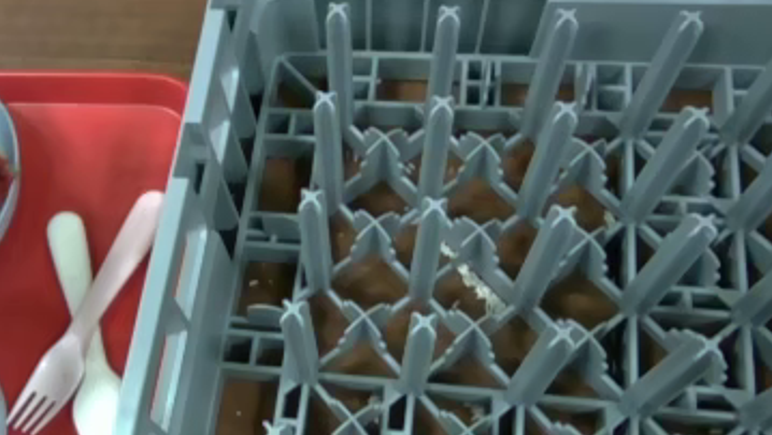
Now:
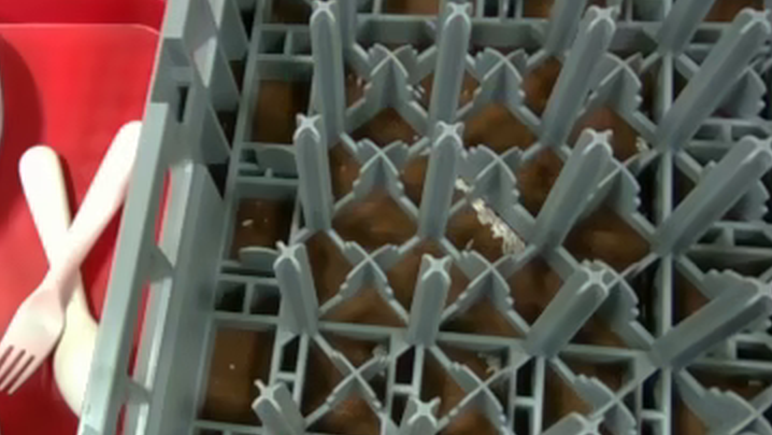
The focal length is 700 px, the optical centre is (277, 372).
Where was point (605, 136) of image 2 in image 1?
[569, 211]
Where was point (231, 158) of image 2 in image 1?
[239, 225]
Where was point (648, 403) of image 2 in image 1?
out of view
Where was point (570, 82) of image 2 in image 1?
[542, 163]
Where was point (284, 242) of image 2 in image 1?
[289, 299]
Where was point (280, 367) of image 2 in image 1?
[283, 413]
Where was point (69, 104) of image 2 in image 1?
[92, 175]
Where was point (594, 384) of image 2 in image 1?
[569, 431]
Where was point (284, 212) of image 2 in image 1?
[288, 273]
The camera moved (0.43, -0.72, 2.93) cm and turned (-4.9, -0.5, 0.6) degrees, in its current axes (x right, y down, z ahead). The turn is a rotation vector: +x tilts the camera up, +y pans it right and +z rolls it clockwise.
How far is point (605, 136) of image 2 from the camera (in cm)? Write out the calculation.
Match in image 1: (569, 211)
Lens distortion: small
Without the rotation = (569, 211) rotated by (4.9, 0.5, -0.6) degrees = (581, 143)
Disparity in x = 581 - 605 = -24 px
Pixels from centre = 581 - 277 = 304 px
Depth = (focal length * move right - pixels from centre * move ahead) / disparity = (700 * 0.43 - 304 * 2.93) / (-24) = (301 - 890.72) / (-24) = -589.72 / (-24) = 24.6 cm
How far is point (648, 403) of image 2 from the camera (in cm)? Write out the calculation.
Match in image 1: out of view, so can't triangulate
Depth by eye ≈ 29.9 cm
